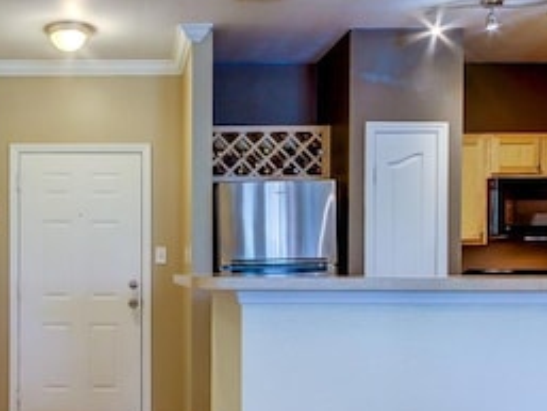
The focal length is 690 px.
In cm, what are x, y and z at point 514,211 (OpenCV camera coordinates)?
(153, 7, 509)

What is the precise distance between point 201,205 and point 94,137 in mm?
1156

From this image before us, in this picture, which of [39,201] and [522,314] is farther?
[39,201]

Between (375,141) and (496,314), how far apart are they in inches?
87.5

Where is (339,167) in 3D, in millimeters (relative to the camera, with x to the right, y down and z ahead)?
(382, -229, 4638)

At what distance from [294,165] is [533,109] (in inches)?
75.2

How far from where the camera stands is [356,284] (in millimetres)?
2200

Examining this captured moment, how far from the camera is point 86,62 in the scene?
4687mm

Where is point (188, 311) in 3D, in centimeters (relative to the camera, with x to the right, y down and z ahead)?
(-55, 69, 440)

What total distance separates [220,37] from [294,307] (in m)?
2.60

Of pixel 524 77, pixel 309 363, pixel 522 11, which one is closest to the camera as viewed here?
pixel 309 363

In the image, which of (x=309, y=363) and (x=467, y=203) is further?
(x=467, y=203)

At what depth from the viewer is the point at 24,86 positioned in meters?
4.68

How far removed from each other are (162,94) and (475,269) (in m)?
2.57

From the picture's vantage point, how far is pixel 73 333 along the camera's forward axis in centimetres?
467

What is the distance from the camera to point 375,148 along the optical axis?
4482 millimetres

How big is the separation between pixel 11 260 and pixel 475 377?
3328 millimetres

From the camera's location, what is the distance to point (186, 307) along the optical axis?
459 cm

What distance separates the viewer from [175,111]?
490 cm

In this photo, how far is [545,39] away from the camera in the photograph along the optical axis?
500cm

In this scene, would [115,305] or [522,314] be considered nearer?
[522,314]

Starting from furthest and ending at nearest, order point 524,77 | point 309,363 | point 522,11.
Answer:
point 524,77, point 522,11, point 309,363

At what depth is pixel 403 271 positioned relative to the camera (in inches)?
176
